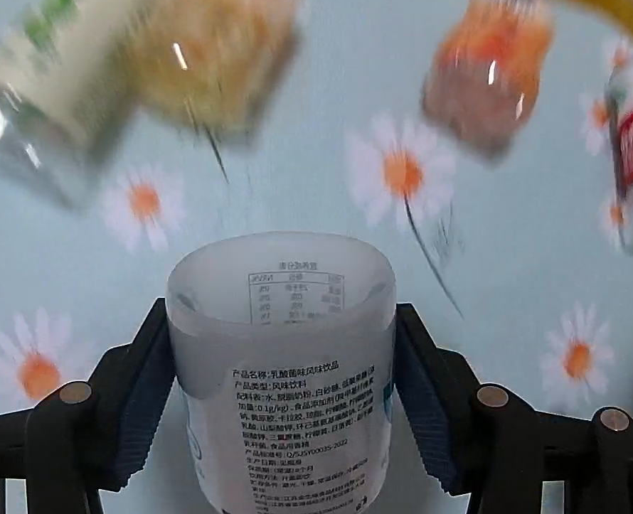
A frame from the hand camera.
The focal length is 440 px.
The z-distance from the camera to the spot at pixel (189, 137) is 210 mm.
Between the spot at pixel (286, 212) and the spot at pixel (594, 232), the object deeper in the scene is the spot at pixel (594, 232).
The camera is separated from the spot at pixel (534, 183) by 246 mm.
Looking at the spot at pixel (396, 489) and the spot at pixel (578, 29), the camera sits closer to the spot at pixel (396, 489).
